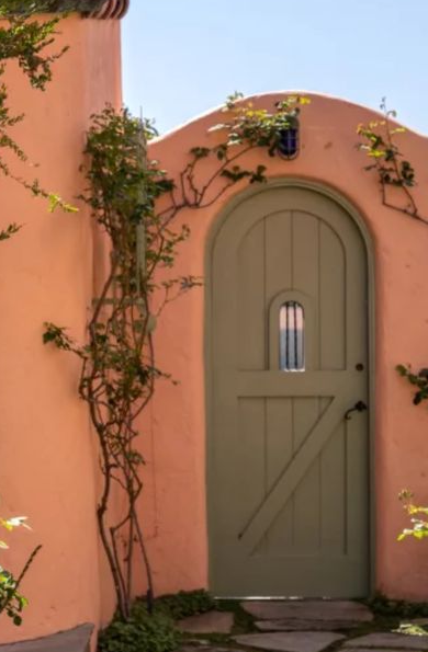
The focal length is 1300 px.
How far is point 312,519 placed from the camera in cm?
785

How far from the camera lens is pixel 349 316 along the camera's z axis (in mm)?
7831

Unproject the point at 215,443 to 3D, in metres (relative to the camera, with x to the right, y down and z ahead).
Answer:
(0.01, 0.71, 7.81)

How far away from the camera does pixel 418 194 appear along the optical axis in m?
7.76

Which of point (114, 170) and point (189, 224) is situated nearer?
point (114, 170)

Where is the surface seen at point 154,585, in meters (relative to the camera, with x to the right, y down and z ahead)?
(-0.35, 1.53, 7.64)

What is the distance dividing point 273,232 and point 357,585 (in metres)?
2.19

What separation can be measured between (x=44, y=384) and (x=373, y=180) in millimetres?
2754

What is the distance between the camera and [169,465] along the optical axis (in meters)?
7.66

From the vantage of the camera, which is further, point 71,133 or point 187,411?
point 187,411

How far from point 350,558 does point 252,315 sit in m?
1.58

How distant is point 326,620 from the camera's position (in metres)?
7.30

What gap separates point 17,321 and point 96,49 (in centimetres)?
175

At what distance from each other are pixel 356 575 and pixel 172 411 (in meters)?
1.49

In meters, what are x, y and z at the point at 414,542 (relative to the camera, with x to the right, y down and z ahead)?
(1.18, 1.28, 7.63)

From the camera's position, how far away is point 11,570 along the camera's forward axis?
570 cm

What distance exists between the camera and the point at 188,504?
25.1 feet

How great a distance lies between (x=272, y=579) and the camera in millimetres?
7809

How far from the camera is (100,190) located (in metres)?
6.43

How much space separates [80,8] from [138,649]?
3.06 metres
